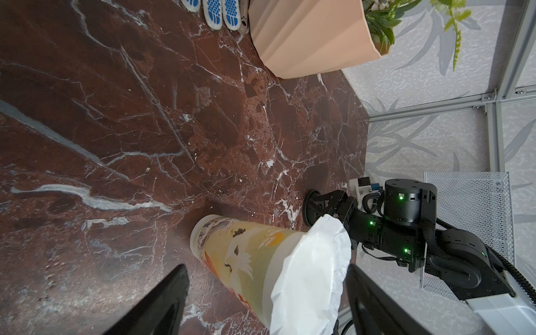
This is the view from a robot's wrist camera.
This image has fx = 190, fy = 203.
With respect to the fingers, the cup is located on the left.
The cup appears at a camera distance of 0.18 meters.
